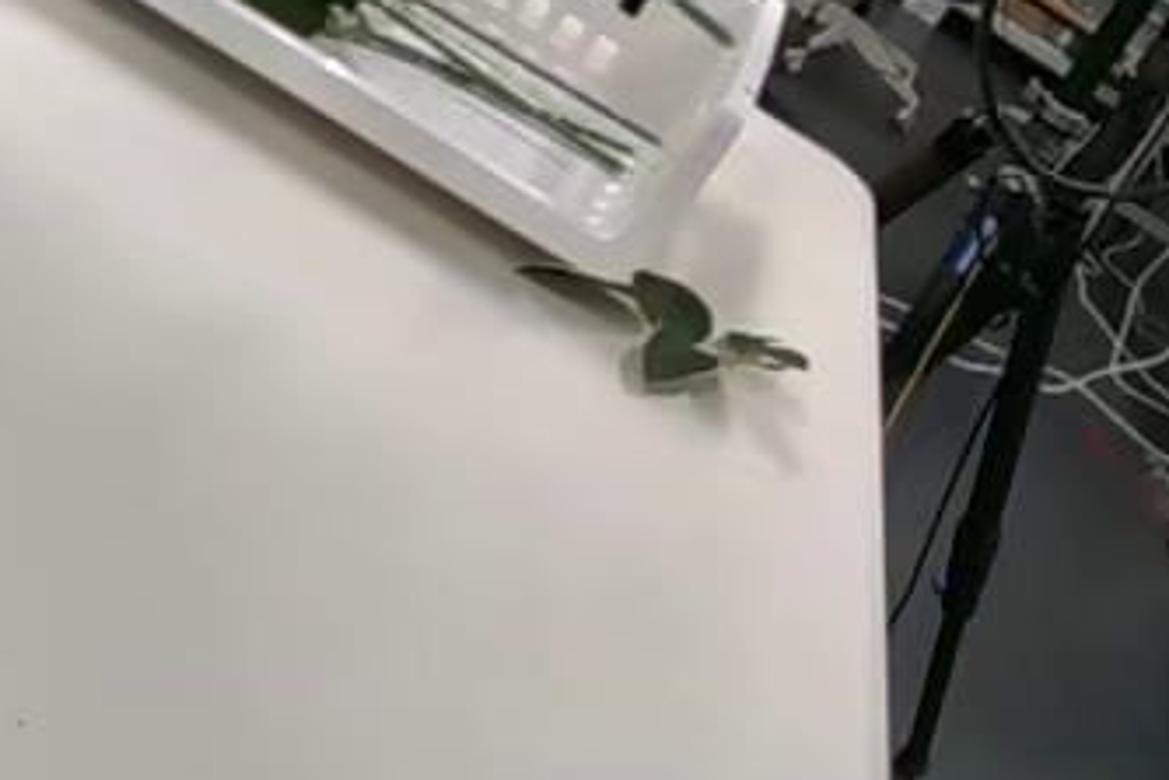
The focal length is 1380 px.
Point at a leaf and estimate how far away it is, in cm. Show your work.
Pixel: (680, 313)
Endpoints: (635, 292), (711, 329)
Apparent size = √((711 − 635)² + (329 − 292)²) = 85 px
True size ≈ 4.3 cm
Depth = focal length × true size / apparent size = 1380 × 4.3 / 85 = 69.8 cm
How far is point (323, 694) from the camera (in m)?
0.396
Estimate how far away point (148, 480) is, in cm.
42.5
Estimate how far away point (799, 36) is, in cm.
430.3
